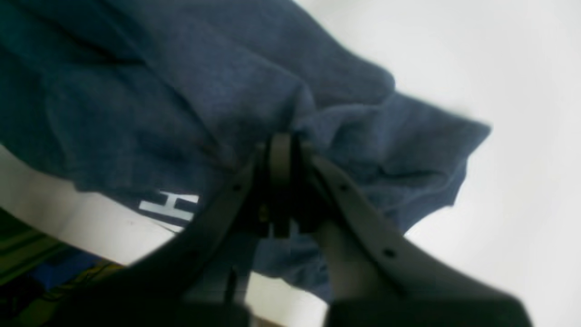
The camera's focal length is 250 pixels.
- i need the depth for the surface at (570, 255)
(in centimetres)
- 22.6 centimetres.
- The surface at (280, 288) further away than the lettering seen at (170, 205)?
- Yes.
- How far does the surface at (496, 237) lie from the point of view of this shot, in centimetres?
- 21.8 centimetres.
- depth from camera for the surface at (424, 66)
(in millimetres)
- 194 millimetres.
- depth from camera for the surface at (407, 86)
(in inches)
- 7.7 inches.
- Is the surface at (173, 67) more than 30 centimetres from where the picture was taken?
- No.
